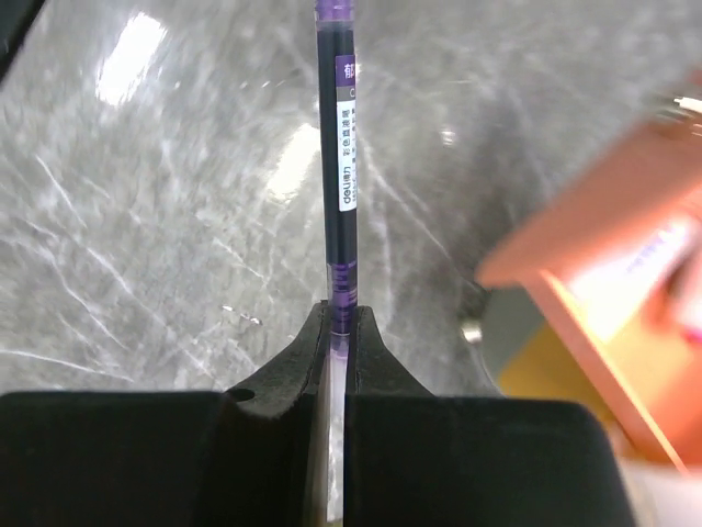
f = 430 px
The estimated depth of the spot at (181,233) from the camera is 12.1 inches.
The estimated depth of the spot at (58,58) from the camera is 10.4 inches.
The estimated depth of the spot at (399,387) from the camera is 3.2 inches.
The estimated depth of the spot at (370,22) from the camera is 12.9 inches.
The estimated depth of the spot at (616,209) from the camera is 6.8 inches.
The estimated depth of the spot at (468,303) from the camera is 15.9 inches.
